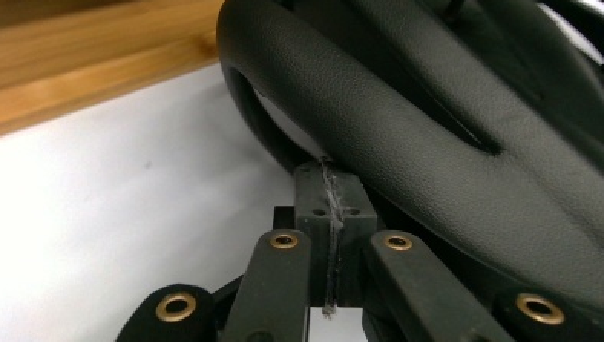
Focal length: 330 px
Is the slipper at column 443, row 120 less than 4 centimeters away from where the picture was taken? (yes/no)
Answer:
no
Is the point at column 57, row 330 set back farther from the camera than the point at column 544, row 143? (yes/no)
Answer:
yes
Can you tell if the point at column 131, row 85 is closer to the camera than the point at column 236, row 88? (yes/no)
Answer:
no
